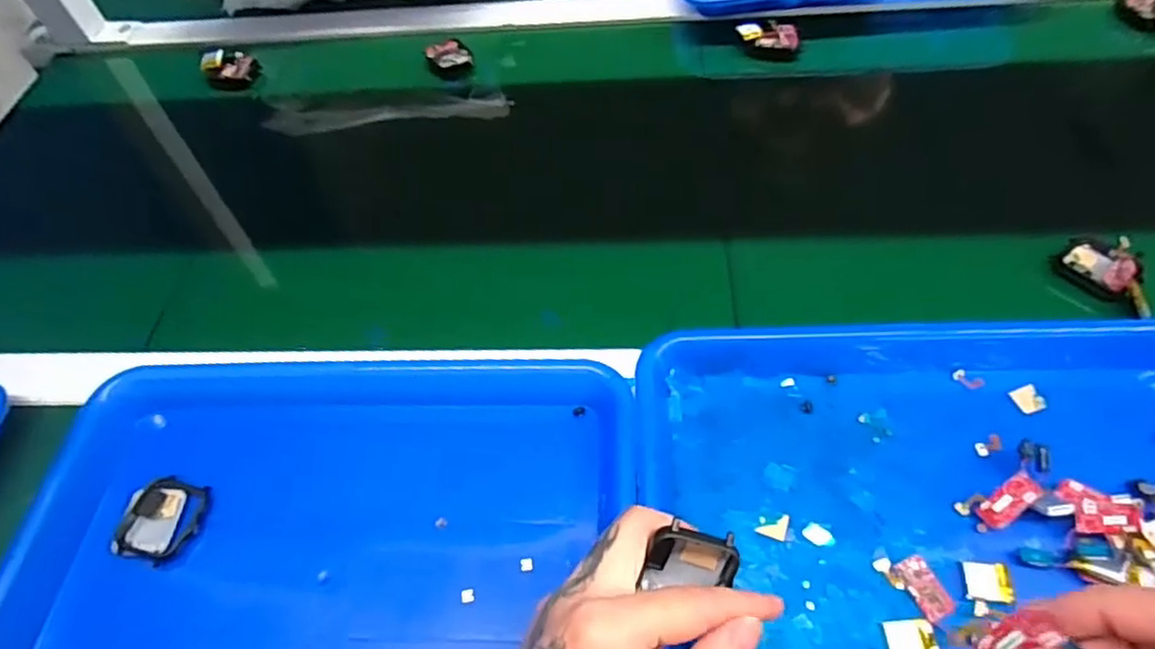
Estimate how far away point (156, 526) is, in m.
0.371
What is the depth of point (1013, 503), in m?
0.340
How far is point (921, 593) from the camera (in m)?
0.323
